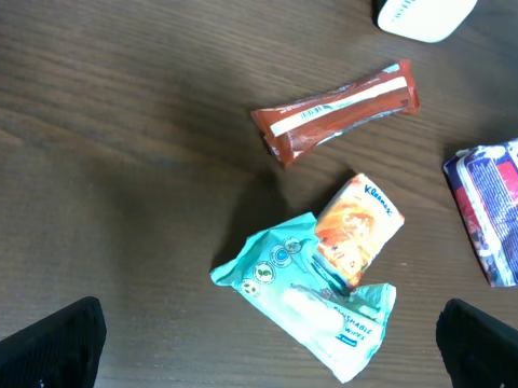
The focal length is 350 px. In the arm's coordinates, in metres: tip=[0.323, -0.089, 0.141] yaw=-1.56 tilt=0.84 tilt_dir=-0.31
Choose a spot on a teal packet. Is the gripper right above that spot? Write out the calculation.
Teal packet: pixel (335, 321)
Where the gripper would land: (192, 314)
Offset right in the picture ~ 0.079 m
Offset up in the picture ~ -0.004 m
Picture right, in the arm's axes = (cos(yaw), sin(yaw)) = (cos(-1.56), sin(-1.56)) = (0.011, -1.000)
Picture up, in the arm's axes = (-sin(yaw), cos(yaw)) = (1.000, 0.011)
Move = offset right * picture right + offset up * picture up = 0.079 * (0.011, -1.000) + (-0.004) * (1.000, 0.011) = (-0.003, -0.079) m
New position = tip + move = (0.323, -0.089) + (-0.003, -0.079) = (0.320, -0.168) m
Distance to move = sqrt((-0.003)**2 + (-0.079)**2) = 0.079 m
Lined up (within 0.02 m)? 0.079 >= 0.02, so no
